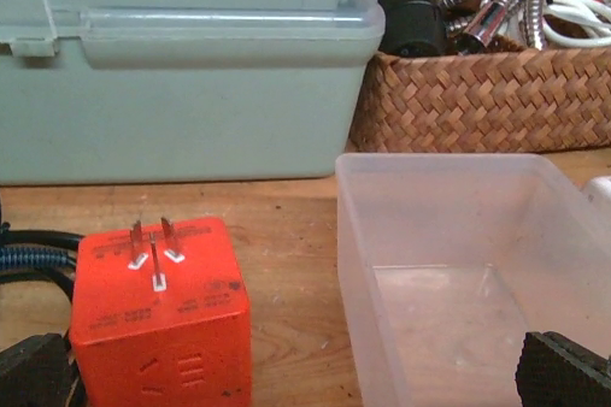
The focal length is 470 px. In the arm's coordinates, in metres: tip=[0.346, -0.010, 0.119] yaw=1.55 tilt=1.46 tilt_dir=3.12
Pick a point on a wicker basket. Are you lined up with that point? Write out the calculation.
Wicker basket: pixel (512, 100)
Where the gripper would land, going straight down: below the image
Error right in the image ≈ 0.158 m
Error up in the image ≈ 0.257 m
Image right, in the arm's axes = (cos(yaw), sin(yaw)) = (cos(1.55), sin(1.55)) = (0.021, 1.000)
Image up, in the arm's axes = (-sin(yaw), cos(yaw)) = (-1.000, 0.021)
Move = error right * image right + error up * image up = 0.158 * (0.021, 1.000) + 0.257 * (-1.000, 0.021) = (-0.254, 0.163) m
New position = tip + move = (0.346, -0.010) + (-0.254, 0.163) = (0.092, 0.153) m
Distance to move = sqrt((-0.254)^2 + 0.163^2) = 0.302 m
Lined up (within 0.02 m)? 0.302 >= 0.02, so no
